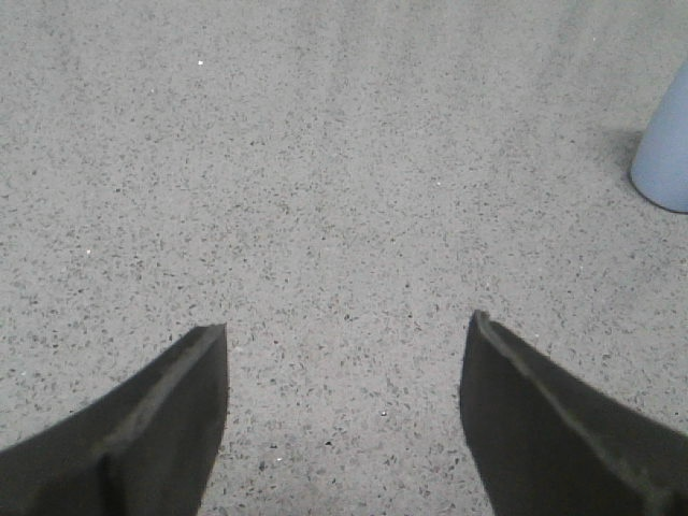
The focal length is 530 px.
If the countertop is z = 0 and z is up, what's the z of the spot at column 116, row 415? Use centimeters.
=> It's 15.2 cm up.
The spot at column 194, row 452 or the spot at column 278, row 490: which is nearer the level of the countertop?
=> It's the spot at column 278, row 490.
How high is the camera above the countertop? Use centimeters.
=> It's 23.0 cm up.
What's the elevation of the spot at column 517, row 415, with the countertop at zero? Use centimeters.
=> It's 14.6 cm up.
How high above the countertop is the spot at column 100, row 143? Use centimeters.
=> It's 0.0 cm up.
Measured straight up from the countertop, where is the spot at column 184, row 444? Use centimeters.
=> Its height is 13.5 cm.
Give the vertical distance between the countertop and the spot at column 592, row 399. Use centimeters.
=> It's 15.9 cm up.
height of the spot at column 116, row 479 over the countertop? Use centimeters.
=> It's 15.4 cm up.
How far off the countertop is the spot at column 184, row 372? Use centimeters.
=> It's 14.3 cm up.
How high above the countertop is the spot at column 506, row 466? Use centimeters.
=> Its height is 13.6 cm.
